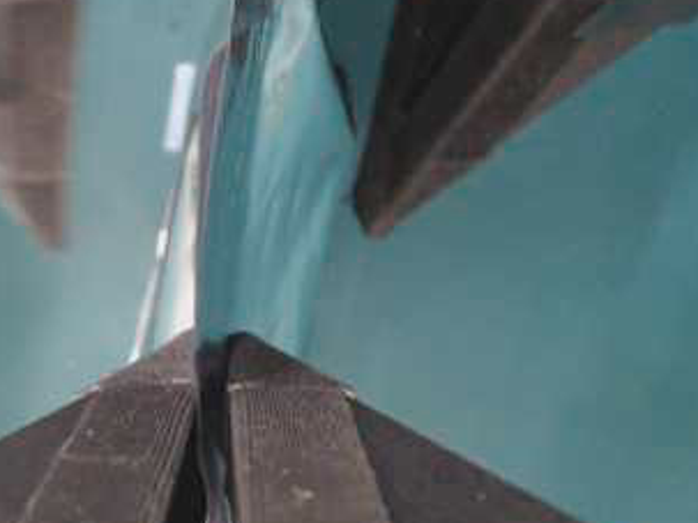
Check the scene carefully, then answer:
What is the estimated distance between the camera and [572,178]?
31.8 centimetres

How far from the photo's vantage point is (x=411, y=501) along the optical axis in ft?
0.33

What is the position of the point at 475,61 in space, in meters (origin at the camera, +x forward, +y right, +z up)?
(0.210, 0.017, 0.028)

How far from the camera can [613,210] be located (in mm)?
322

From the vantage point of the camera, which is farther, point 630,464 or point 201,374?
point 630,464

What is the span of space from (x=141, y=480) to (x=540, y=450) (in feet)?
0.78

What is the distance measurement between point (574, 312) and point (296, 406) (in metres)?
0.21

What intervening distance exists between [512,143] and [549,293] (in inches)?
1.36

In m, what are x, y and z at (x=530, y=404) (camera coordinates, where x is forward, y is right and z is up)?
(0.332, 0.040, -0.031)

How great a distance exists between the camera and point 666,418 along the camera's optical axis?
33.9cm

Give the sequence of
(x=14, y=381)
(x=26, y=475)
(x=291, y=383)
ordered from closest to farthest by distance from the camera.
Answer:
1. (x=26, y=475)
2. (x=291, y=383)
3. (x=14, y=381)

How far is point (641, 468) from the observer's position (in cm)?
34.2

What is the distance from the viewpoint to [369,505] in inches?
3.93

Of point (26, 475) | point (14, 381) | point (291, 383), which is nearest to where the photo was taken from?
point (26, 475)

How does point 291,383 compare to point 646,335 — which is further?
point 646,335

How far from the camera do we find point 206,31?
295 millimetres

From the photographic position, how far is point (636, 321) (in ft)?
1.08

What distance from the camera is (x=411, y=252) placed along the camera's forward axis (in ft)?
1.04

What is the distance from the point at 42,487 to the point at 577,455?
0.814ft

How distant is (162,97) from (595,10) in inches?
5.03

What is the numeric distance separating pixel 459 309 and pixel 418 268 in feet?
0.04

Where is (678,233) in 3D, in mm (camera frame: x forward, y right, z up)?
(327, 70, 6)
